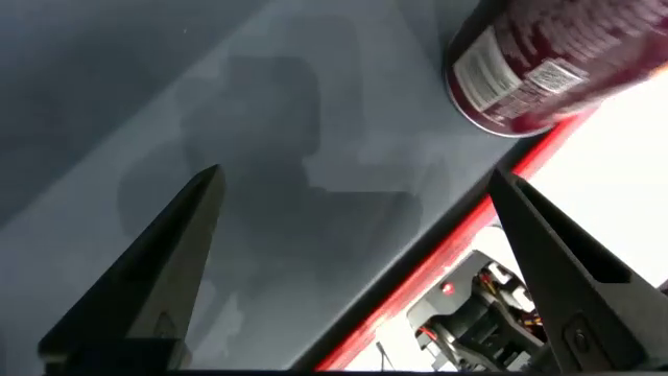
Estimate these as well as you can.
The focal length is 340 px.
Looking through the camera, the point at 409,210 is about 16.2 centimeters away.
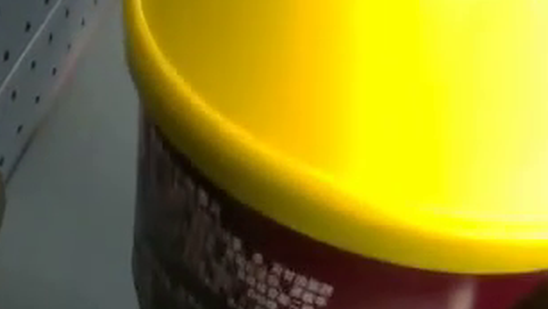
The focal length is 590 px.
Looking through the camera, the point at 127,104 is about 35.2 centimeters away.
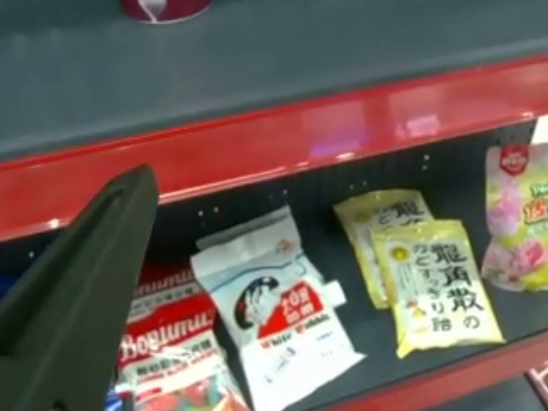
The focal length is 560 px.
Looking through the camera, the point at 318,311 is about 65.7 centimeters away.
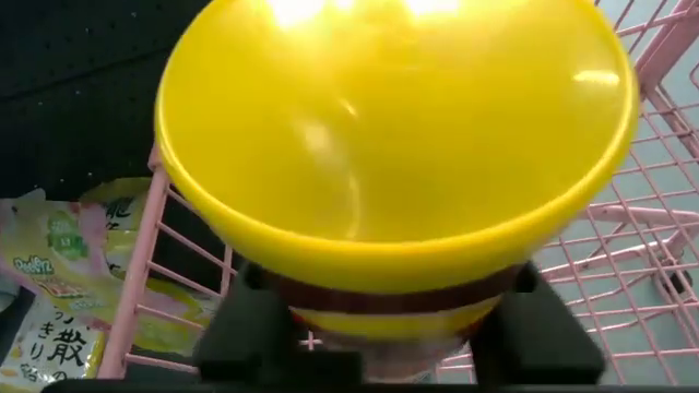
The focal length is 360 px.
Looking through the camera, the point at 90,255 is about 22.3 centimeters away.
